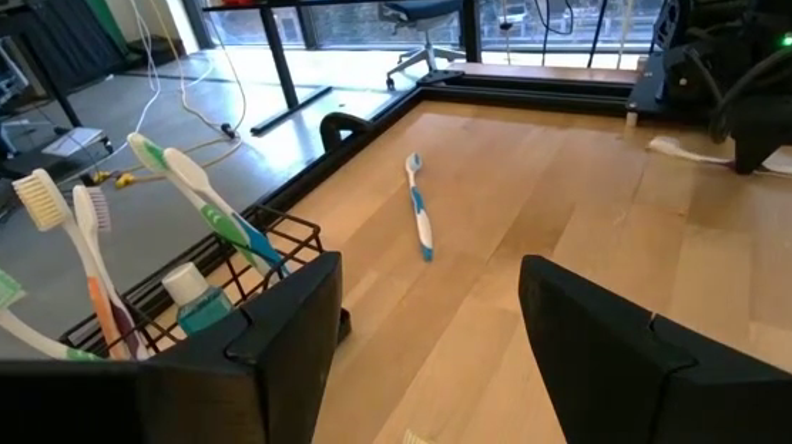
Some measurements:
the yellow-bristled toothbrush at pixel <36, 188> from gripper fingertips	9.3 in.
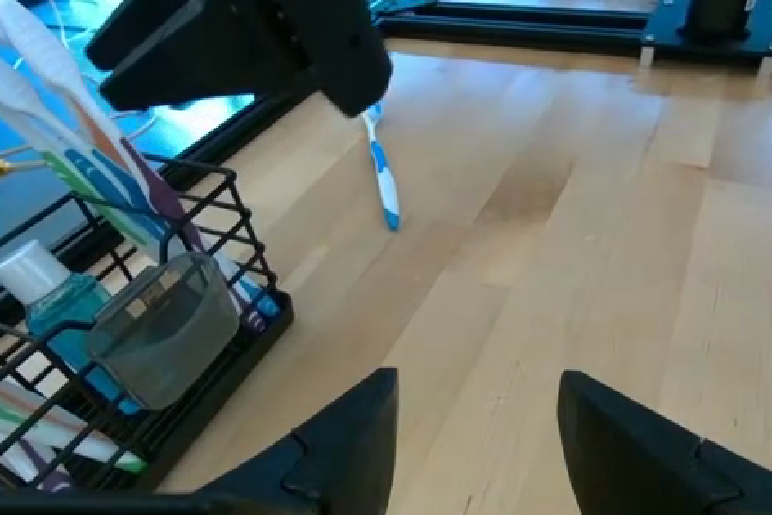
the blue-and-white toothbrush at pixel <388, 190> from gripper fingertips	12.1 in.
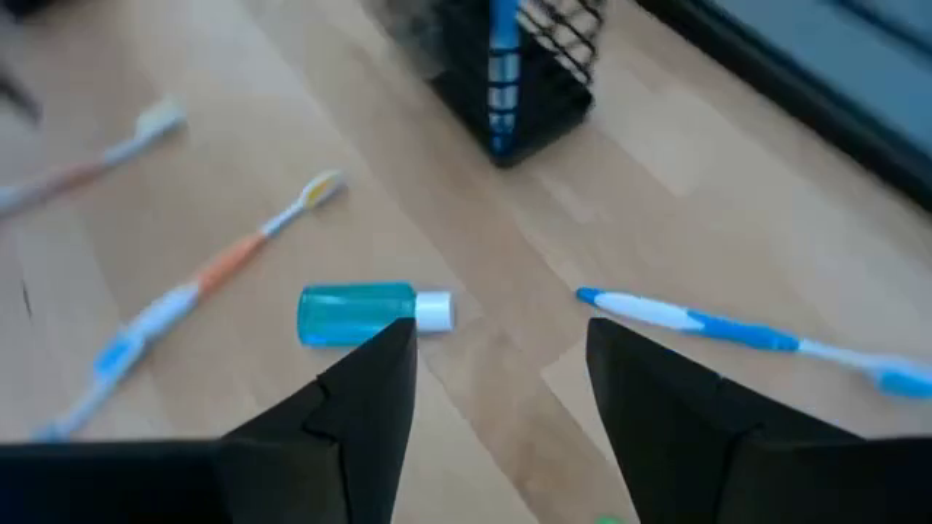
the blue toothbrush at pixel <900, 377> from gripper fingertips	9.7 in.
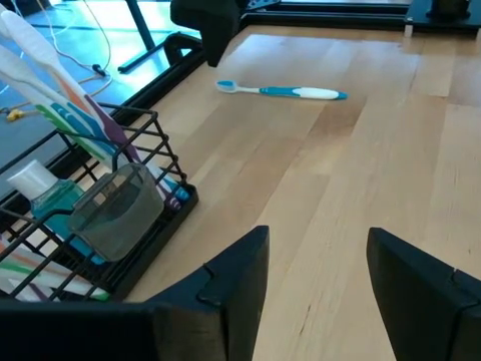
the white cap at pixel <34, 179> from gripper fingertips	8.8 in.
